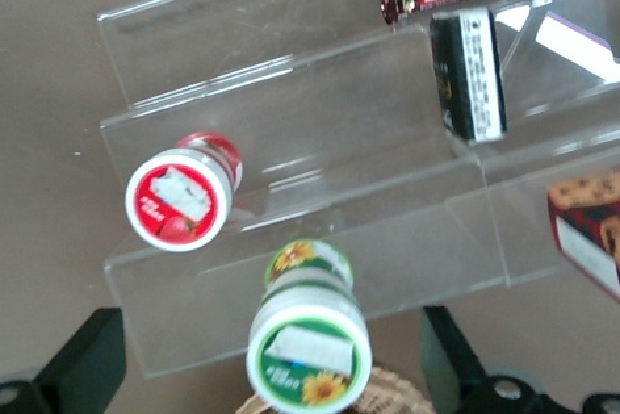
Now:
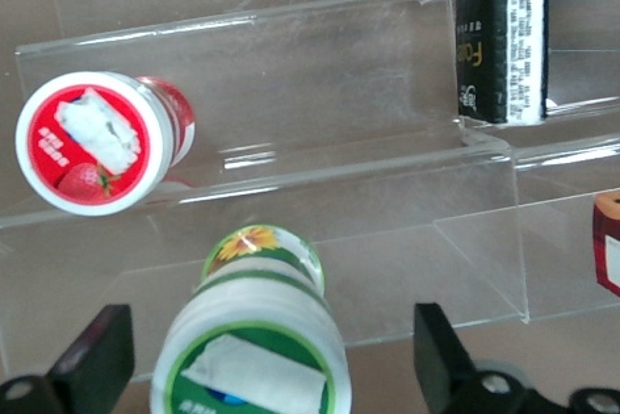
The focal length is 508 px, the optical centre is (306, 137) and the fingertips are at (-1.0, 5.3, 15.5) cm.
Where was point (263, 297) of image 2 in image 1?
[309, 299]
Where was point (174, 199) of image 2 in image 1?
[237, 228]
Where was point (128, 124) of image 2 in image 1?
[200, 187]
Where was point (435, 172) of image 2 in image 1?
[424, 186]
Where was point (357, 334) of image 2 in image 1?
[381, 307]
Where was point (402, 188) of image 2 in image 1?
[401, 200]
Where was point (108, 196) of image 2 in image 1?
[194, 236]
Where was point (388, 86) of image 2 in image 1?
[387, 111]
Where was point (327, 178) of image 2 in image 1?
[345, 199]
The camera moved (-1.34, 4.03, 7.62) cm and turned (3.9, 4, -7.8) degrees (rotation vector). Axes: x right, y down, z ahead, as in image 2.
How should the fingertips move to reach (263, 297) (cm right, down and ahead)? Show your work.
Match in image 1: (309, 299)
Lens distortion: small
Corrected for the turn = (309, 299) rotated by (-3.9, -4, 7.8) degrees = (248, 335)
Shift in y = 335 - 297 = 38 px
Pixels from centre = 335 - 137 = 198 px
Depth = (focal length * move down - pixels from centre * move ahead) / shift = (508 * 4.03 - 198 * 7.62) / 38 = (2047.24 - 1508.76) / 38 = 538.48 / 38 = 14.2 cm
Right of the camera = (x - centre x) * depth / focal length = (263 - 306) * 14.2 / 508 = -1.2 cm
Down from the camera = (y - centre y) * depth / focal length = (297 - 137) * 14.2 / 508 = 4.5 cm
From the fingertips = (right, down, depth) - fingertips = (-1.2, 4.5, 14.2) - (-1.0, 5.3, 15.5) = (-0.2, -0.8, -1.3) cm
Would closing now pinch that exact spot? maybe
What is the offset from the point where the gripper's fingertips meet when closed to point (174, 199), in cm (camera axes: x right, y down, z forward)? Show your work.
Match in image 1: (237, 228)
Lens distortion: small
Corrected for the turn = (237, 228) rotated by (-3.9, -4, 7.8) degrees = (185, 253)
Shift in y = 253 - 199 = 54 px
Pixels from centre = 253 - 137 = 116 px
Depth = (focal length * move down - pixels from centre * move ahead) / shift = (508 * 4.03 - 116 * 7.62) / 54 = (2047.24 - 883.92) / 54 = 1163.32 / 54 = 21.5 cm
Right of the camera = (x - centre x) * depth / focal length = (174 - 306) * 21.5 / 508 = -5.6 cm
Down from the camera = (y - centre y) * depth / focal length = (199 - 137) * 21.5 / 508 = 2.6 cm
From the fingertips = (right, down, depth) - fingertips = (-5.6, 2.6, 21.5) - (-1.0, 5.3, 15.5) = (-4.6, -2.7, 6.0) cm
Would closing now pinch that exact spot? no
